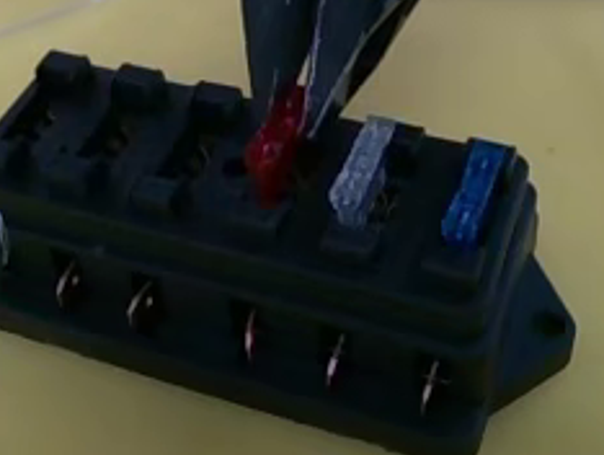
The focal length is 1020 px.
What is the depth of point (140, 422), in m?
0.163
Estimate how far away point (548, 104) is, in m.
0.210
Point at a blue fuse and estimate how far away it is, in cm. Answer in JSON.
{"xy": [489, 156], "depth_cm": 15.3}
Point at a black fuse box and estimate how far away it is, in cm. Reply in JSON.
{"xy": [378, 334], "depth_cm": 14.7}
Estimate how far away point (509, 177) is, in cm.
15.4
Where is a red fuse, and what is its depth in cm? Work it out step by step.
Location: (269, 156)
Endpoints: (257, 197), (292, 86)
Size in pixels = sqrt((292 - 257)^2 + (197 - 86)^2) = 116 px
Actual size: about 1.9 cm
Distance from the camera = focal length * actual size / size in pixels = 1020 * 1.9 / 116 = 16.7 cm
